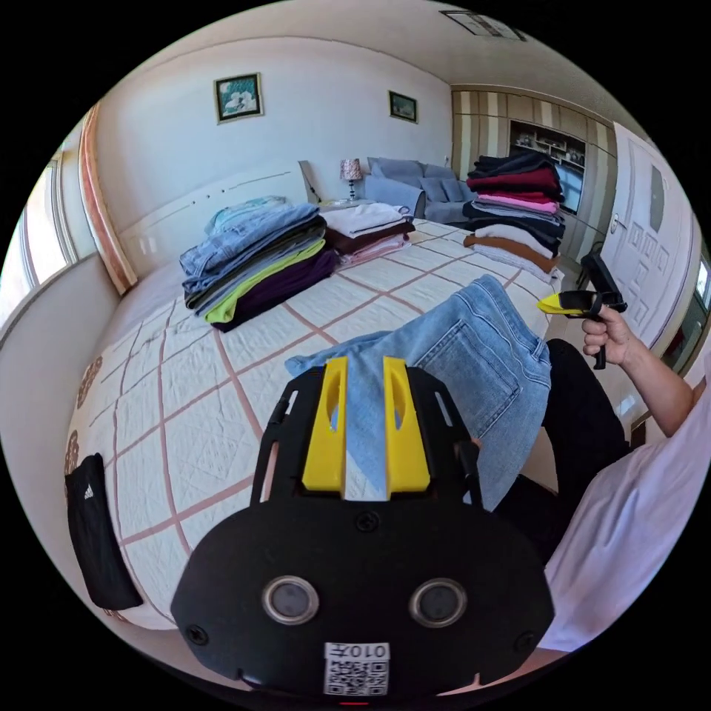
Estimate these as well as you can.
From where the picture was taken, the spot at (261, 218) is about 474 millimeters away.
Between the spot at (375, 408) and the spot at (318, 234), the more distant from the lens is the spot at (318, 234).
The vector from the spot at (375, 408) to the spot at (406, 268) has a length of 553 millimeters.
The real-world distance between the spot at (452, 461) and the spot at (261, 218) is approximately 685 millimeters.
Comparing how far the spot at (452, 461) and the spot at (406, 268) are from the camera, the nearer is the spot at (452, 461).
The range from the camera to the spot at (460, 264) is 677 millimeters.
Seen from the camera, the spot at (544, 373) lies at a depth of 292 millimeters.
